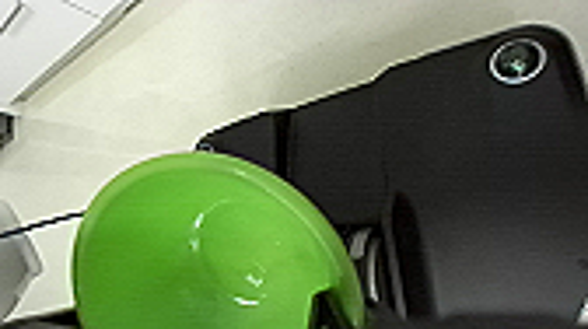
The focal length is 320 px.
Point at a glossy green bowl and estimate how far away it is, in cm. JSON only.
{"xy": [211, 246], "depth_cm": 16.2}
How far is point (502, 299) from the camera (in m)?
0.351
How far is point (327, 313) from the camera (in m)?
0.115
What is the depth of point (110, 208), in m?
0.143
